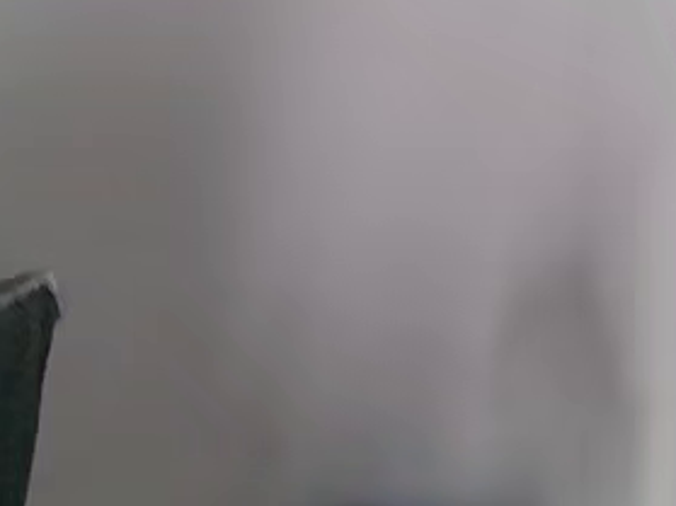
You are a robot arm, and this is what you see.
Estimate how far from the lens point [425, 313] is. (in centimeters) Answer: 12.1 cm
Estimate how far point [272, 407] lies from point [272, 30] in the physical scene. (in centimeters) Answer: 5.2 cm
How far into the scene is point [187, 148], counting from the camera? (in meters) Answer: 0.126 m
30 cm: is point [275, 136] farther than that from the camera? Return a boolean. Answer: false
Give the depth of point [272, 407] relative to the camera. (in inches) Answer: 4.6 in
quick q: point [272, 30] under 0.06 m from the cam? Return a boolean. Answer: false
